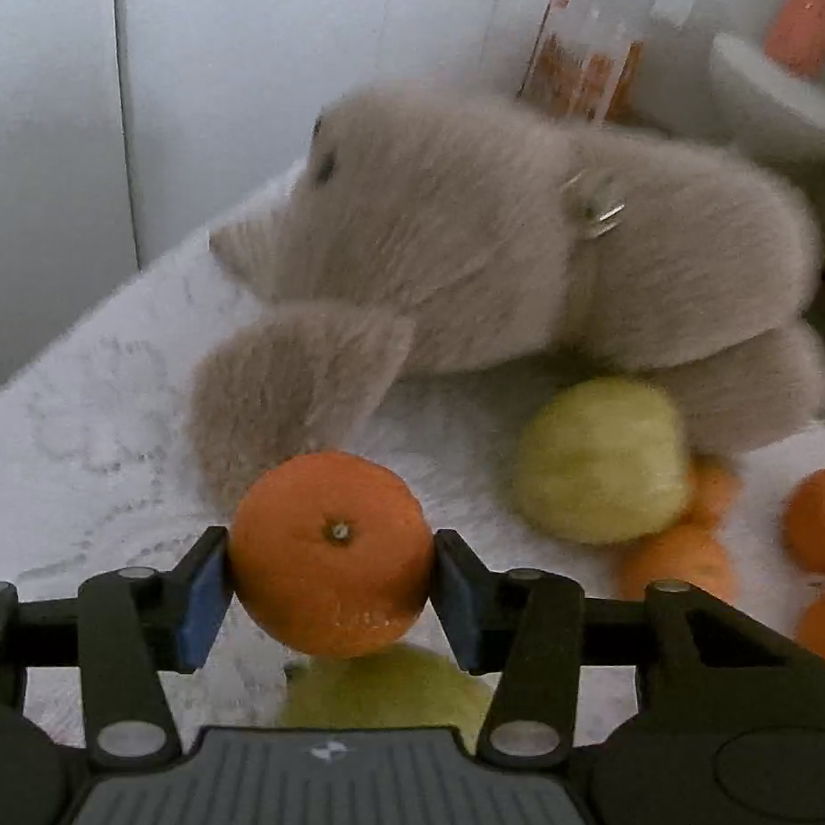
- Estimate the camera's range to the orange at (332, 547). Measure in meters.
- The camera is 0.109 meters from the orange at (332, 547).
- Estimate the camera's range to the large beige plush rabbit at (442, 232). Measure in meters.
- The camera is 0.192 meters from the large beige plush rabbit at (442, 232).
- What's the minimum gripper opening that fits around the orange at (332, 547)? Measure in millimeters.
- Approximately 36 millimeters.
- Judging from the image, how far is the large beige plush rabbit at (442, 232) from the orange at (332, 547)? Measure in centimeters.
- Around 11.5 centimeters.
